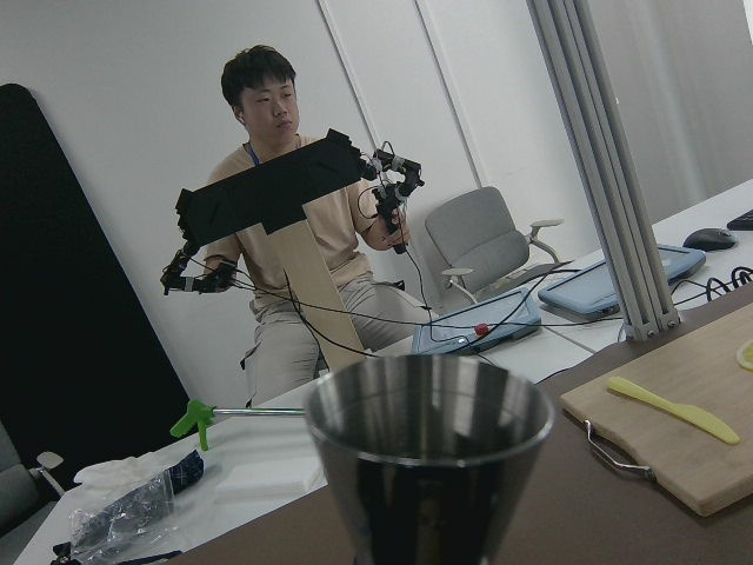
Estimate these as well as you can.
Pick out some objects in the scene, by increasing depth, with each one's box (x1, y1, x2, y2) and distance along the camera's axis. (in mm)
wooden cutting board: [560, 305, 753, 516], 467 mm
yellow plastic knife: [607, 377, 740, 445], 538 mm
clear plastic bag: [71, 471, 176, 565], 944 mm
blue tray: [538, 245, 706, 319], 1164 mm
white cloth: [73, 452, 176, 490], 1176 mm
blue tray: [412, 287, 540, 354], 1216 mm
black computer mouse: [682, 228, 738, 251], 1222 mm
green grabber tool: [169, 399, 304, 451], 1226 mm
gray office chair: [425, 186, 565, 303], 2589 mm

